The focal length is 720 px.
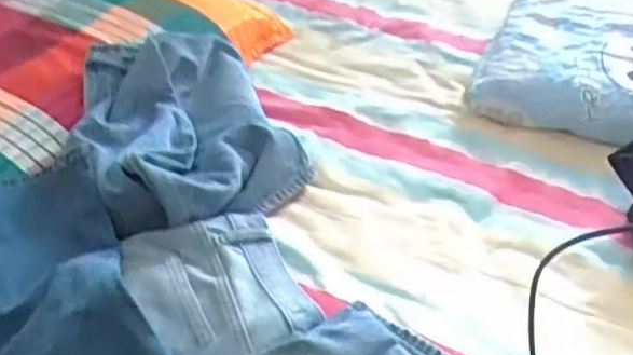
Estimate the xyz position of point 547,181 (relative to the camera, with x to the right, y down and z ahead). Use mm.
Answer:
(287, 5, 886)

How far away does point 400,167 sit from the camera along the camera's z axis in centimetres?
90.6

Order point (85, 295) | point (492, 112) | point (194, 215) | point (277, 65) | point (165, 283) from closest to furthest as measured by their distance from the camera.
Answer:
point (85, 295) → point (165, 283) → point (194, 215) → point (492, 112) → point (277, 65)

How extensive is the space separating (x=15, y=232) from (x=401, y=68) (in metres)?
0.611

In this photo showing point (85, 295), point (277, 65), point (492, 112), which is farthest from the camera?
point (277, 65)

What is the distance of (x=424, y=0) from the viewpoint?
1304mm

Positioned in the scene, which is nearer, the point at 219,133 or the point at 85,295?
the point at 85,295

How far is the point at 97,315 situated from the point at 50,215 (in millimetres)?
210

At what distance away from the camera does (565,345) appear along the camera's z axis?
66.0 cm

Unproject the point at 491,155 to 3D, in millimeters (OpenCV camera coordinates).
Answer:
(228, -28, 932)

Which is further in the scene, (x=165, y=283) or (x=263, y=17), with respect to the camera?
(x=263, y=17)

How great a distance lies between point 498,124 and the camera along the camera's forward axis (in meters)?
0.972

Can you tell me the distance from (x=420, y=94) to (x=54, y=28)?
0.514 metres

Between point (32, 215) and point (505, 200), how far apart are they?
1.728 ft

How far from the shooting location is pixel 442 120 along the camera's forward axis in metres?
0.995

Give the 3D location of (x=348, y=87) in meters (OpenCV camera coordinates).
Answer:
(0.048, -0.133, 1.069)

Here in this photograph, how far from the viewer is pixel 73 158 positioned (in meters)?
0.801

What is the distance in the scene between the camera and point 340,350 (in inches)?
23.12

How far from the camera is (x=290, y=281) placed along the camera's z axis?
735 millimetres

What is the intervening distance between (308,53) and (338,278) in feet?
1.582

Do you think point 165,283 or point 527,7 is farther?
point 527,7

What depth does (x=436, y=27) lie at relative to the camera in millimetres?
1267

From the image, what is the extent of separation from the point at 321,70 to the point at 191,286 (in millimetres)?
489
